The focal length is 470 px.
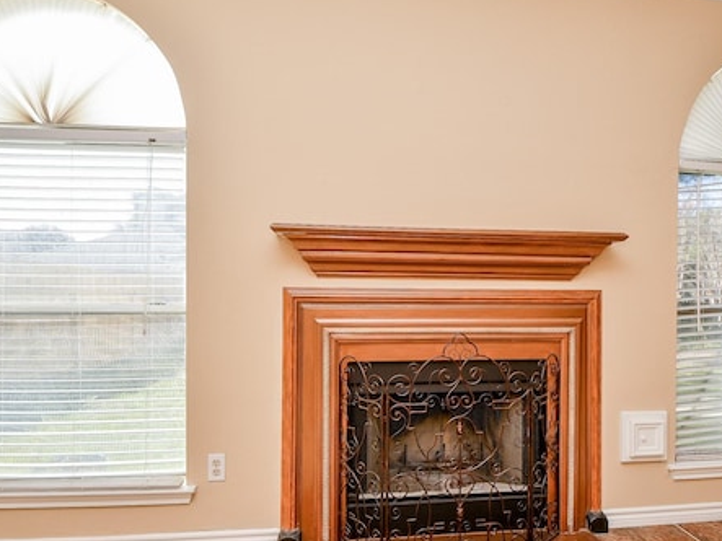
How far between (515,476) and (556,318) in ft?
2.51

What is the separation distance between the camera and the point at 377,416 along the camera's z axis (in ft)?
6.64

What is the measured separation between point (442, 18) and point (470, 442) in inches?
75.3

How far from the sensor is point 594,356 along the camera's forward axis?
81.2 inches

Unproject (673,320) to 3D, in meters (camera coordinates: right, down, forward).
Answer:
(1.50, 0.24, 2.12)

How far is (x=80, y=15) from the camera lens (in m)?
2.16

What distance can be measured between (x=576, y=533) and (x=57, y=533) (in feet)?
7.25

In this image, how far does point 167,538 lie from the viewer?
2.01m

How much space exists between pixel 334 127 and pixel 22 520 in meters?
2.07

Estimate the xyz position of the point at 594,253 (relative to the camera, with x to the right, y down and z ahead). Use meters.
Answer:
(1.03, -0.07, 2.01)

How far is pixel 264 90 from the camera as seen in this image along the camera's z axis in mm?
2103

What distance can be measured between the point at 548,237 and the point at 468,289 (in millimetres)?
405

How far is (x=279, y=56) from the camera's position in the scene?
6.91ft

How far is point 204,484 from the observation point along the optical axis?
2.03m

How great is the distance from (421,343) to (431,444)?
502 mm

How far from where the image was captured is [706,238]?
2194 millimetres

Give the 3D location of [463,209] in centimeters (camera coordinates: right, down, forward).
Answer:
(47, -27, 210)

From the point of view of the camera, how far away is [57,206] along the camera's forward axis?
6.99ft
